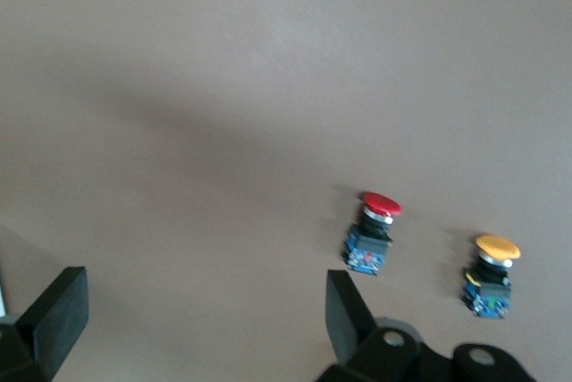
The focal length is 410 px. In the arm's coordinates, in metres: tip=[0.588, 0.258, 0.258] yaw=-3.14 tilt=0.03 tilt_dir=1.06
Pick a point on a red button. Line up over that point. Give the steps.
Red button: pixel (374, 234)
Spot straight below the gripper: (228, 152)
Offset right in the picture ≈ 0.147 m
Offset up in the picture ≈ -0.082 m
Picture right, in the arm's axes = (cos(yaw), sin(yaw)) = (cos(-3.14), sin(-3.14)) = (-1.000, -0.002)
Picture up, in the arm's axes = (-sin(yaw), cos(yaw)) = (0.002, -1.000)
Move = offset right · picture right + offset up · picture up = 0.147 · (-1.000, -0.002) + (-0.082) · (0.002, -1.000) = (-0.147, 0.082) m
Goal = tip + move = (0.588, 0.258) + (-0.147, 0.082) = (0.441, 0.340) m
Length of the move = √((-0.147)² + 0.082²) = 0.168 m
Already lined up (within 0.02 m)? 0.168 ≥ 0.02, so no
